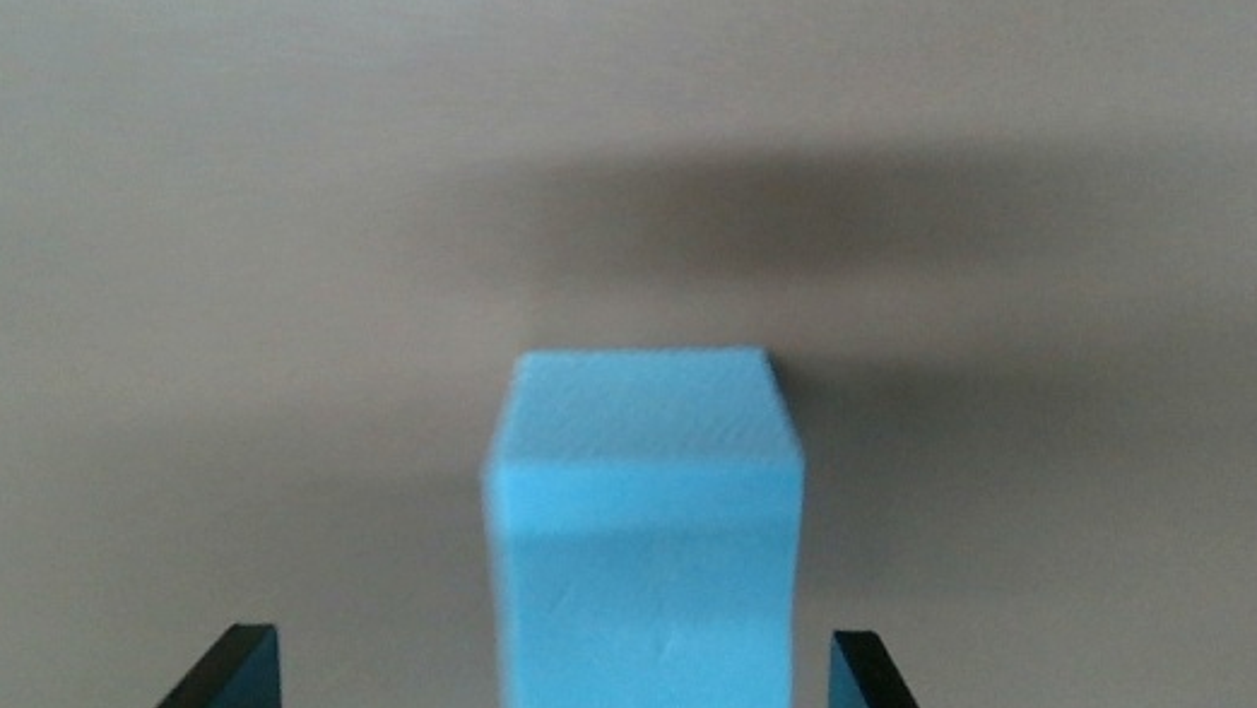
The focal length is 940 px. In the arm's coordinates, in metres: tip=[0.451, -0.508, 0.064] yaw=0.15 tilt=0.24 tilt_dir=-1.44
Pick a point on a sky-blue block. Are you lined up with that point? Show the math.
Sky-blue block: at (644, 470)
Spot straight below the gripper: (559, 636)
Gap right in the image ≈ 0.015 m
Gap up in the image ≈ 0.032 m
Image right, in the arm's axes = (cos(yaw), sin(yaw)) = (cos(0.15), sin(0.15)) = (0.989, 0.149)
Image up, in the arm's axes = (-sin(yaw), cos(yaw)) = (-0.149, 0.989)
Move = gap right · image right + gap up · image up = 0.015 · (0.989, 0.149) + 0.032 · (-0.149, 0.989) = (0.010, 0.034) m
New position = tip + move = (0.451, -0.508) + (0.010, 0.034) = (0.461, -0.474) m
Distance to move = √(0.010² + 0.034²) = 0.035 m
Lined up (within 0.02 m)? 0.035 ≥ 0.02, so no
